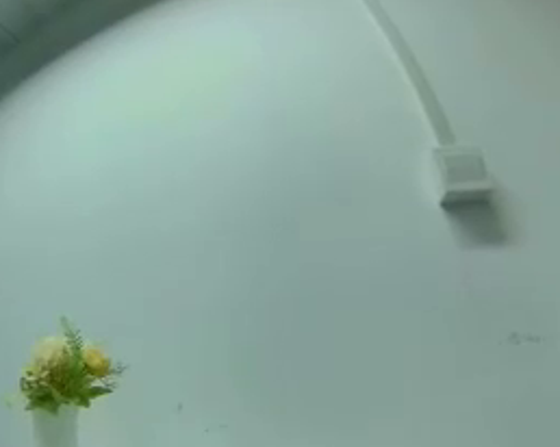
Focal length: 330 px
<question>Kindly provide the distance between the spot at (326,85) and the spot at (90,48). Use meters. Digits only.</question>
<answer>0.858</answer>
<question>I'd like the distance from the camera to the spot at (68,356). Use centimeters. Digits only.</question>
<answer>32.6</answer>
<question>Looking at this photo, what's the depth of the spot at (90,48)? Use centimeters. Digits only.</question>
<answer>103.0</answer>
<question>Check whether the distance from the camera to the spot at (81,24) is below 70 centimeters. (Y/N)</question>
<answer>N</answer>
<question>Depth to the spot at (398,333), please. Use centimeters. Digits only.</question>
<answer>52.8</answer>
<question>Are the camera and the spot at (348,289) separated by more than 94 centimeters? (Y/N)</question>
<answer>N</answer>
